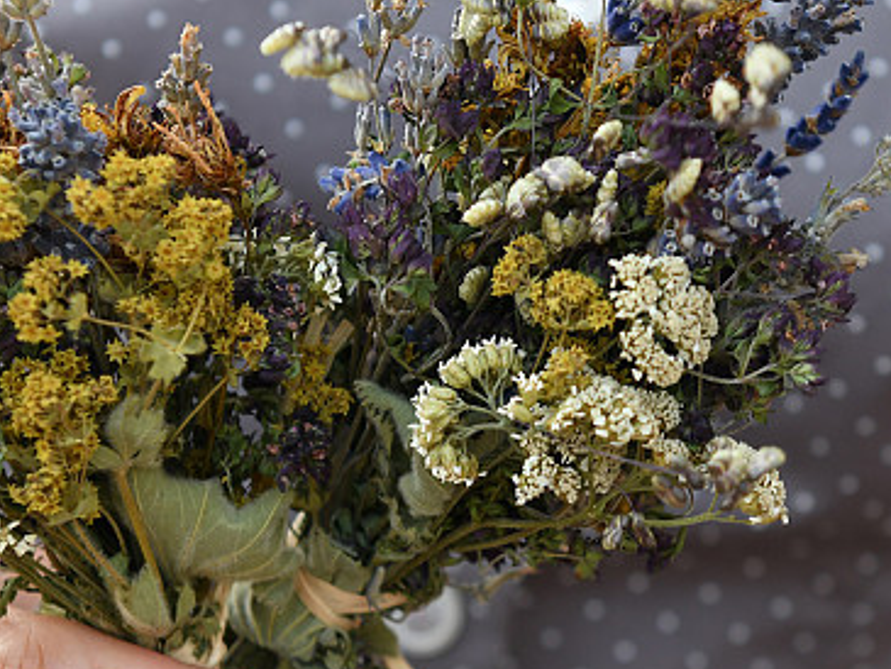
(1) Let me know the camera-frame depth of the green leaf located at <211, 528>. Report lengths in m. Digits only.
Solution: 0.318
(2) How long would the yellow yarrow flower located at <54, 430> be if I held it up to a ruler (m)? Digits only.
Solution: 0.022
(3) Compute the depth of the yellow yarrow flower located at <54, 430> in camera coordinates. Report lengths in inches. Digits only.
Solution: 11.5
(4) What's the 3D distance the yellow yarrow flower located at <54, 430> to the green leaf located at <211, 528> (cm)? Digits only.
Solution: 3.7
